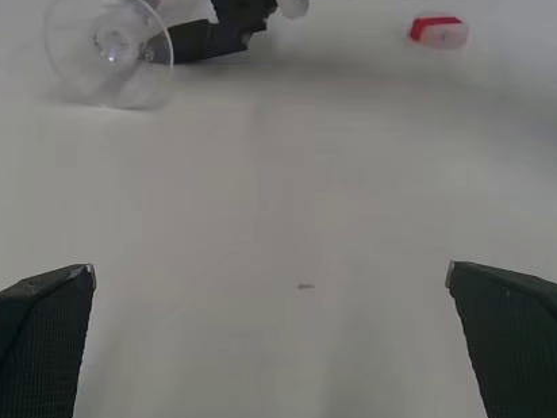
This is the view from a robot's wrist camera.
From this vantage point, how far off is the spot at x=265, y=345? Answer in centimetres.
17.9 cm
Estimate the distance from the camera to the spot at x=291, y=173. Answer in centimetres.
25.6 cm
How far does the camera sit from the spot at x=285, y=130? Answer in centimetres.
28.5 cm
